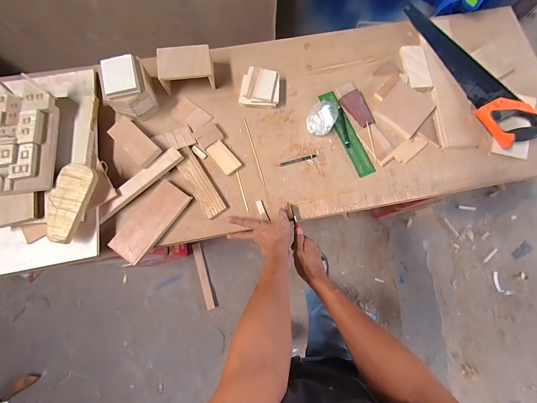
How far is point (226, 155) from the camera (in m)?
0.57
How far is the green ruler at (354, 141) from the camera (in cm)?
62.3
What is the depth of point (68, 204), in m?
0.50
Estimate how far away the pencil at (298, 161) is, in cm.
60.8
